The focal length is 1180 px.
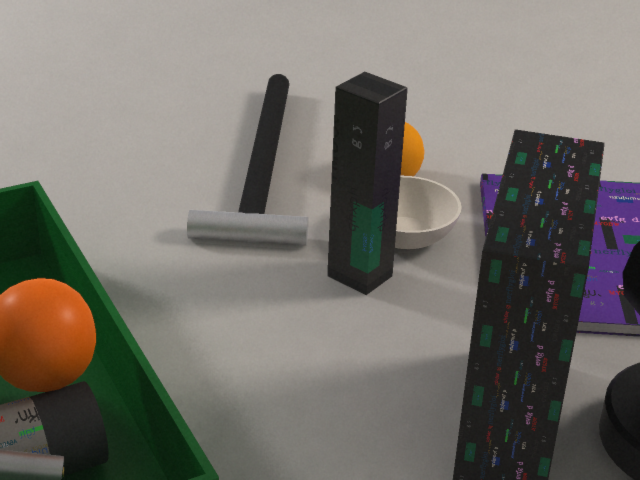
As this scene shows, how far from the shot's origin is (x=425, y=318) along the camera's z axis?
39.80 inches

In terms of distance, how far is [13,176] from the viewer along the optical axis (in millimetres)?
1185

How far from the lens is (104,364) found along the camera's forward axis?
93.7 centimetres

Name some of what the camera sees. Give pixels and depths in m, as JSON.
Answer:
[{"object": "hammer", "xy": [256, 188], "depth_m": 1.132}]

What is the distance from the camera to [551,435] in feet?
2.600

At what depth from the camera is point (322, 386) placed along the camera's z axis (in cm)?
93.3

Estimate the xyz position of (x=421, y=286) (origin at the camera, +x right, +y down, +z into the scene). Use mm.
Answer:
(90, 41, 1050)

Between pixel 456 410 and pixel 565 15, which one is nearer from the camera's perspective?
pixel 456 410

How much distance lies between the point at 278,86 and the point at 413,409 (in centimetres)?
51.7

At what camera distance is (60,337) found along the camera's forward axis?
0.796m

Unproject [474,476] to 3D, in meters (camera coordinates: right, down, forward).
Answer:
(0.108, 0.166, 0.830)

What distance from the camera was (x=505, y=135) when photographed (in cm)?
129.1

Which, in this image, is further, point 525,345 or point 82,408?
point 82,408

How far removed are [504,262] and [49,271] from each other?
47.4cm

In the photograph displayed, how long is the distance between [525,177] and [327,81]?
0.617 meters

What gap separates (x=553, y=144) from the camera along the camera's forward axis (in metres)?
0.844

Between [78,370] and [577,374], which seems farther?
[577,374]

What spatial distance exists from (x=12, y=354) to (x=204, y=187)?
1.368 feet
